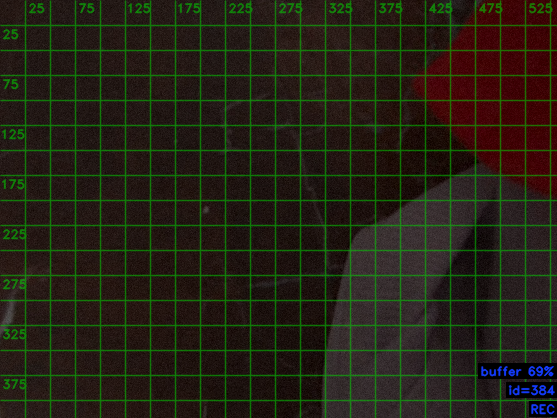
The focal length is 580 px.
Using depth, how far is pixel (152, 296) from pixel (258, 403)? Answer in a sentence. Taking depth into account, pixel (152, 296) and pixel (258, 403) are 3.3 cm apart.
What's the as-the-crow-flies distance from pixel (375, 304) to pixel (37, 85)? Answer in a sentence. A string stretched from pixel (375, 304) to pixel (37, 85) would measure 8.3 cm.
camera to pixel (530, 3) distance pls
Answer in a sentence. From where the picture was taken, pixel (530, 3) is about 11.3 cm away.
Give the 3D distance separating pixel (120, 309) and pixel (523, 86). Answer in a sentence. The real-world distance between pixel (120, 309) and pixel (523, 86) is approximately 9.4 cm.
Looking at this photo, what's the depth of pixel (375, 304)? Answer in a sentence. Pixel (375, 304) lies at roughly 12.0 cm from the camera.
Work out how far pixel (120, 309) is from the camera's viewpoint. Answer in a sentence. The distance between the lens and pixel (120, 309) is 12.8 cm.
